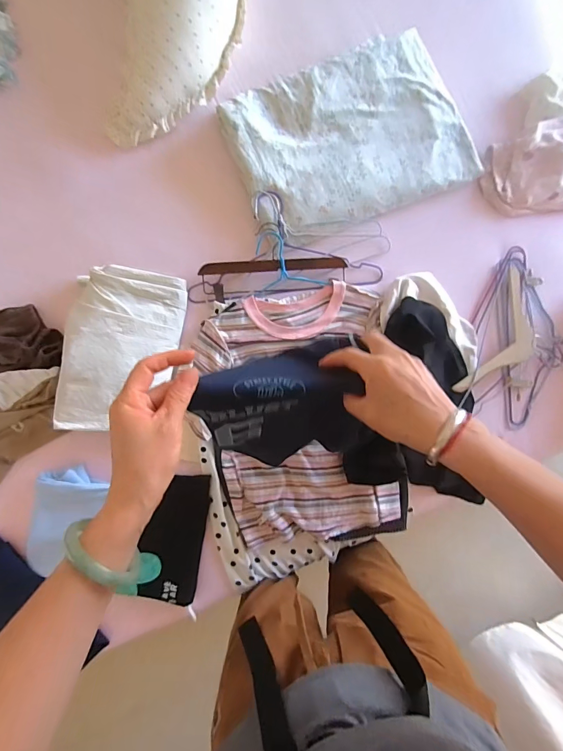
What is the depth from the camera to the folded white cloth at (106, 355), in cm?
74.8
